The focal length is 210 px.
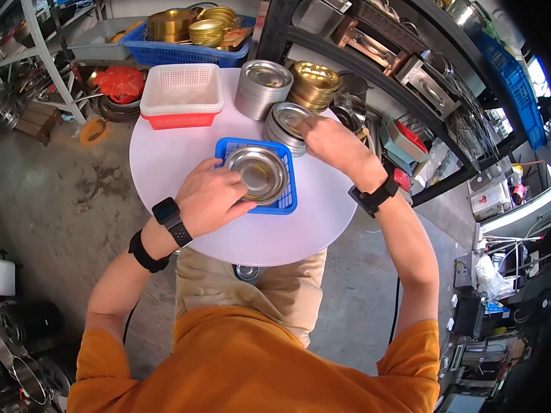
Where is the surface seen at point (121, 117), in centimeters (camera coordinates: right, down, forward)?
(-95.4, -57.7, 98.1)

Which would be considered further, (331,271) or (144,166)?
(331,271)

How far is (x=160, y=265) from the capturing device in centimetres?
26.2

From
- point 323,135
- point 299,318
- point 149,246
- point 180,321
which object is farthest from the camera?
point 299,318

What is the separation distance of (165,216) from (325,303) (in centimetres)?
108.4

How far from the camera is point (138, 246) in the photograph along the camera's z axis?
0.788 feet

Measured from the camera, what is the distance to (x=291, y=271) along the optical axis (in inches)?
22.97

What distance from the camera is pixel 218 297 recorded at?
0.51 metres

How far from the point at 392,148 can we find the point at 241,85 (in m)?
0.92

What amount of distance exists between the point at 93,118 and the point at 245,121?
1428 mm

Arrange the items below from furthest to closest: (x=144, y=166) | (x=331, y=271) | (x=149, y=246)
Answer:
(x=331, y=271)
(x=144, y=166)
(x=149, y=246)

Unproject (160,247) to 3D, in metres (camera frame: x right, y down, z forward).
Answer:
(-0.149, 0.055, 0.245)

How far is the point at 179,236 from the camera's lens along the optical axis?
0.25m

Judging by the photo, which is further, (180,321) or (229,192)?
(180,321)

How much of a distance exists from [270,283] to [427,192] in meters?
1.09

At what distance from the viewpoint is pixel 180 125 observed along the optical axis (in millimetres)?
406

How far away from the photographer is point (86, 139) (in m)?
0.97

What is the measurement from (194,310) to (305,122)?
49.9 cm

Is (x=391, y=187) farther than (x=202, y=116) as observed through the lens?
No

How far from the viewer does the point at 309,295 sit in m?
0.53

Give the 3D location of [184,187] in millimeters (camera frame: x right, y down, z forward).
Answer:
(-126, -26, 275)

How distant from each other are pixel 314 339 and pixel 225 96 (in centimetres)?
119.7

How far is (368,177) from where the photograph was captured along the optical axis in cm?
30.0
